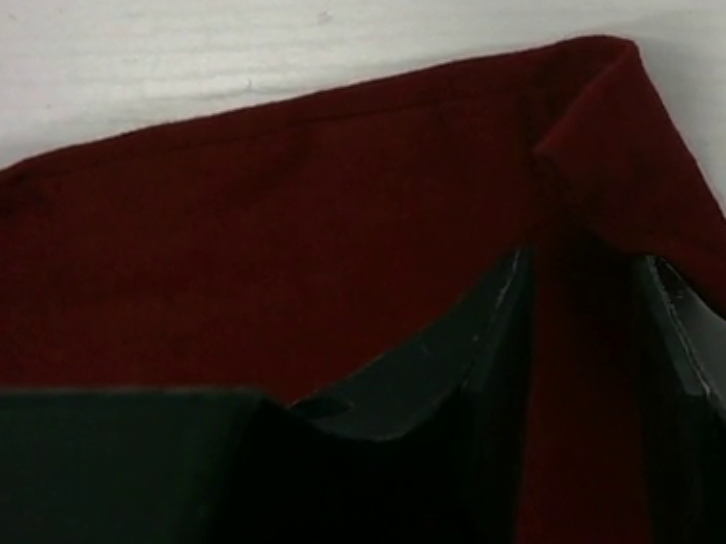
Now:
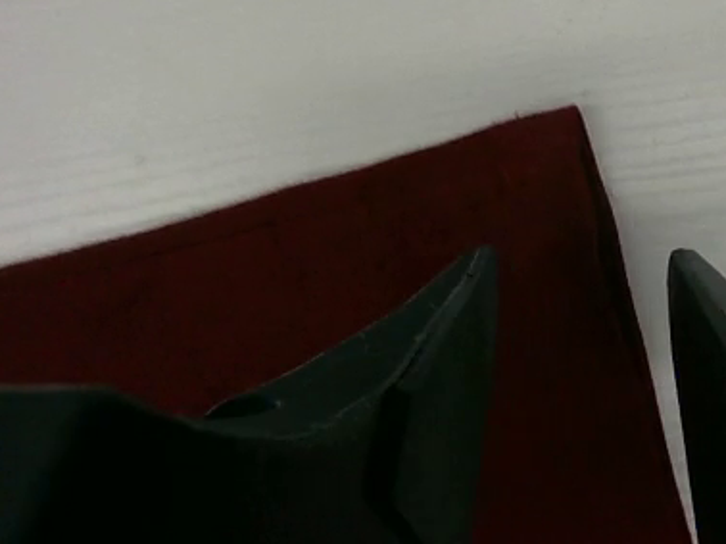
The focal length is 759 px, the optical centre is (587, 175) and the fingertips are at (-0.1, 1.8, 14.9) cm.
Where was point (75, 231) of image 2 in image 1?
[256, 87]
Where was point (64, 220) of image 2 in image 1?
[246, 74]
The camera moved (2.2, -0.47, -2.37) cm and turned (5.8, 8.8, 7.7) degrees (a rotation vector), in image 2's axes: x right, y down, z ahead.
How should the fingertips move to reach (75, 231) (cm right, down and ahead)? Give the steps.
Match in image 1: (256, 87)
Lens distortion: small, but the point shifts too little to triangulate reliably
Estimated depth ~ 18.0 cm
Right of the camera ~ -12.3 cm
Down from the camera ~ 1.3 cm
Offset = (right, down, depth) - fingertips = (-12.3, 1.3, 18.0) - (-0.1, 1.8, 14.9) = (-12.2, -0.5, 3.1) cm
Between the fingers? no
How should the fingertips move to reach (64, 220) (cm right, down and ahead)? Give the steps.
Match in image 1: (246, 74)
Lens distortion: small, but the point shifts too little to triangulate reliably
Estimated depth ~ 17.9 cm
Right of the camera ~ -12.5 cm
Down from the camera ~ 1.1 cm
Offset = (right, down, depth) - fingertips = (-12.5, 1.1, 17.9) - (-0.1, 1.8, 14.9) = (-12.4, -0.7, 3.0) cm
Between the fingers? no
